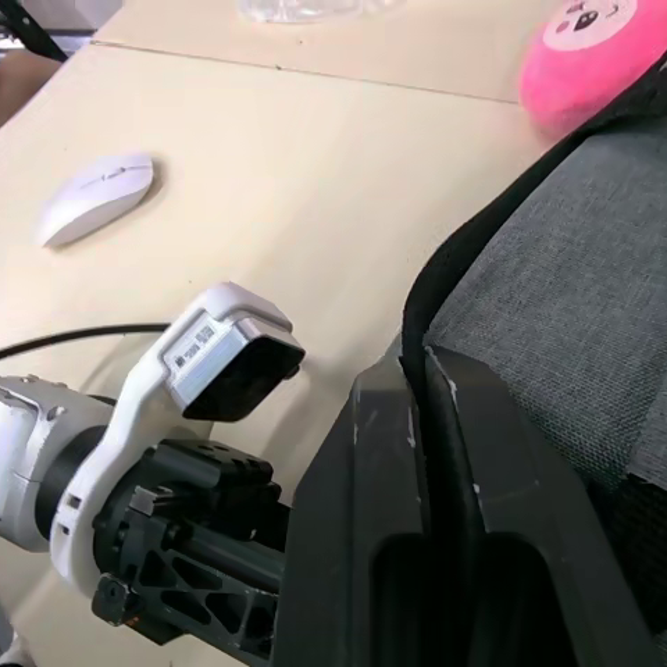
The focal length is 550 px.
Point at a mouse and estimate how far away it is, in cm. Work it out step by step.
Location: (104, 191)
Opposite edges: (38, 232), (152, 160)
Span in pixels = √((152 − 38)² + (232 − 160)²) = 135 px
Real span ≈ 10.7 cm
Depth = focal length × real span / span in pixels = 550 × 10.7 / 135 = 43.6 cm
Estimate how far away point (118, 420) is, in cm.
18.2
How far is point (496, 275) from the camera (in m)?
0.12
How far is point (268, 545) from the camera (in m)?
0.19
